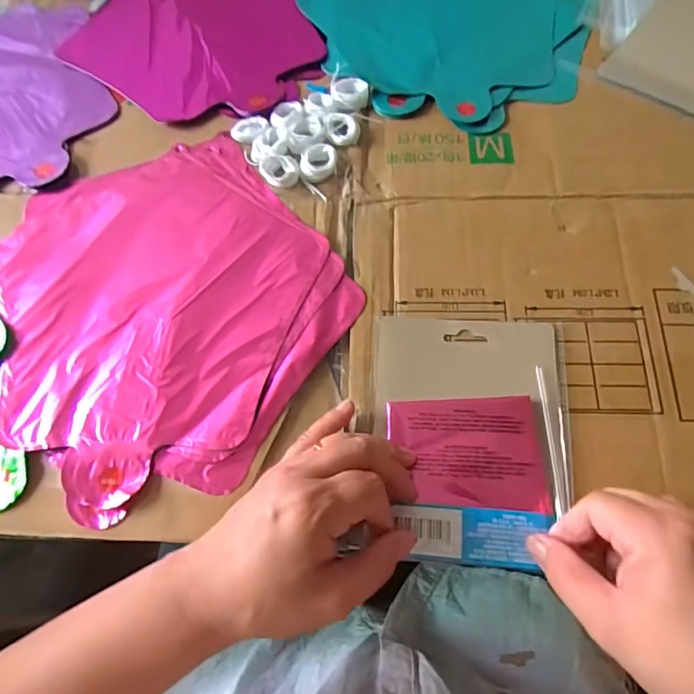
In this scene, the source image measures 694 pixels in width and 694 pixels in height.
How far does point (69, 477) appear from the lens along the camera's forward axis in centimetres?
31.1

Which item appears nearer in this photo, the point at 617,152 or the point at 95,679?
the point at 95,679

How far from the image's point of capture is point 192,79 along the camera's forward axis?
0.454m

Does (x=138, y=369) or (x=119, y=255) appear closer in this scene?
(x=138, y=369)

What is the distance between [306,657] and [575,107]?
48.9 cm

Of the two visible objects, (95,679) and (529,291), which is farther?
(529,291)

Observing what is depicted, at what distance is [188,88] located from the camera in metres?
0.449

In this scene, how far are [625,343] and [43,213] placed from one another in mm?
438

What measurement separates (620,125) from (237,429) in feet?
1.229

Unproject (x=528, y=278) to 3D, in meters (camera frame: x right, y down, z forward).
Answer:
(0.125, -0.047, 0.352)

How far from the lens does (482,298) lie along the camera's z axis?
0.349 meters

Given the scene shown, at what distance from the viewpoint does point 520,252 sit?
14.14 inches

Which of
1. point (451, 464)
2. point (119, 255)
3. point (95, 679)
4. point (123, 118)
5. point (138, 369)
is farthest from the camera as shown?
point (123, 118)

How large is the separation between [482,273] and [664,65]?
26.4 cm

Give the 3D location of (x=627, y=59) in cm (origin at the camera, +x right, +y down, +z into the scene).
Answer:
(24.0, -24.6, 43.7)

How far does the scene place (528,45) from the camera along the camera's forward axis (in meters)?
0.447

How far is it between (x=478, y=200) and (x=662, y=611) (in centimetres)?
27.4

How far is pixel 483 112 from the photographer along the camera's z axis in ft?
1.364

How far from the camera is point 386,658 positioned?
0.362 m

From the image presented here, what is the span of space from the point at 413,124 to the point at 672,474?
314 mm

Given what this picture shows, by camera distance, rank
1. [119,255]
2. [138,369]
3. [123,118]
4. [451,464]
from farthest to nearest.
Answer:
[123,118] → [119,255] → [138,369] → [451,464]

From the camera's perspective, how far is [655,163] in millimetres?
383

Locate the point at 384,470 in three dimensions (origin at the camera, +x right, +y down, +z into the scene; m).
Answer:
(0.021, 0.069, 0.284)
